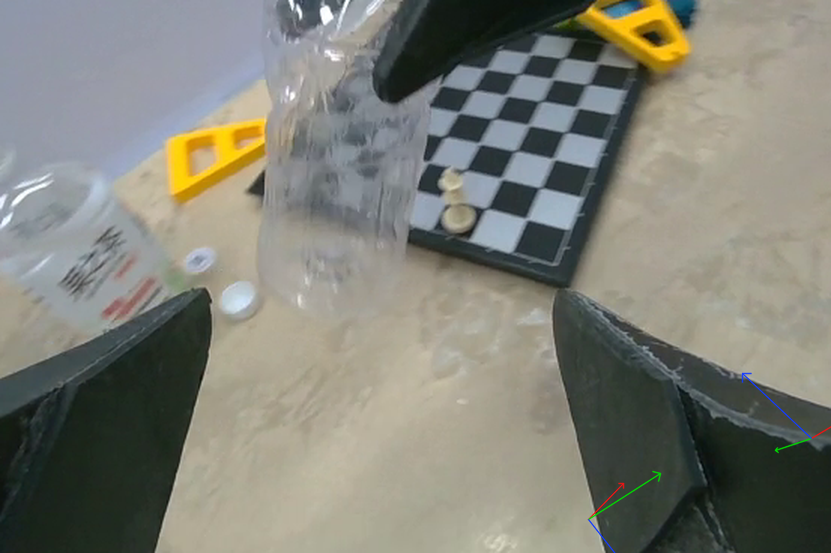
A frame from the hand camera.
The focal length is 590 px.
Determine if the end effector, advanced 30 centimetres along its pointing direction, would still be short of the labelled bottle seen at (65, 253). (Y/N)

N.

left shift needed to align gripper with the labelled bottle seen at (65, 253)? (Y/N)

Y.

